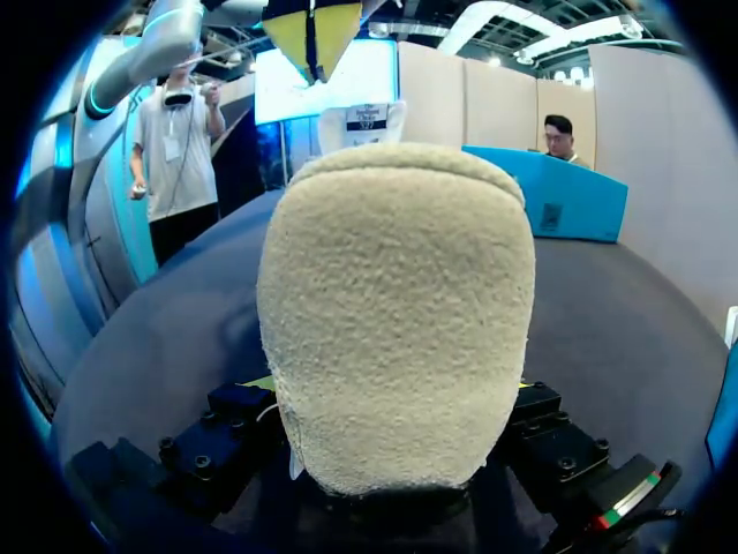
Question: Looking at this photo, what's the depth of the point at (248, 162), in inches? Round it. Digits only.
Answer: 65

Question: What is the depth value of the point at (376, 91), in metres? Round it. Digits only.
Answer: 1.35

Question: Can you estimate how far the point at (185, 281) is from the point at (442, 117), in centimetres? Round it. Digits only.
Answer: 215

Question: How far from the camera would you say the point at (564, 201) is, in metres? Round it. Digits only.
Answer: 0.32

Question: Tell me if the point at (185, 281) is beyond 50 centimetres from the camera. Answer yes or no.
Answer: No.

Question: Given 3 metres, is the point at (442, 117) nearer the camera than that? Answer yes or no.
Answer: Yes.

